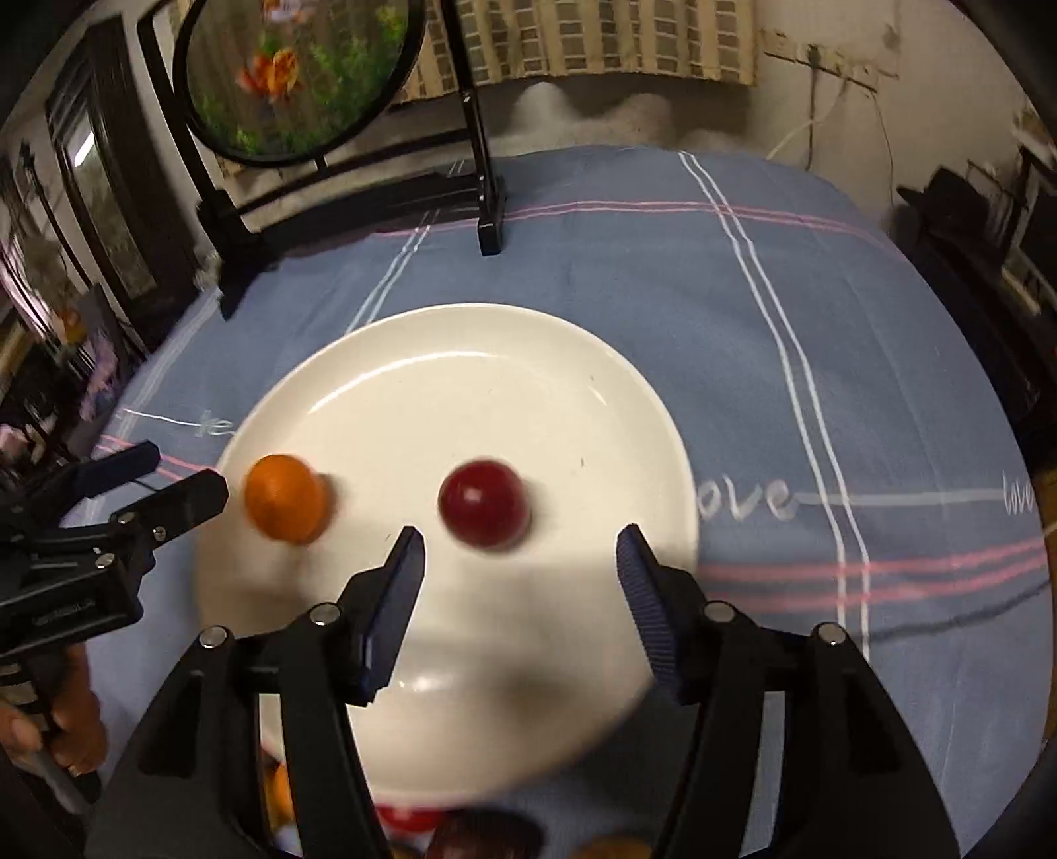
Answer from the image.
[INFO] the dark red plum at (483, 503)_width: 37 mm.
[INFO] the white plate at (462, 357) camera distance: 235 mm.
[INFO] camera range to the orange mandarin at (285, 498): 174 mm.
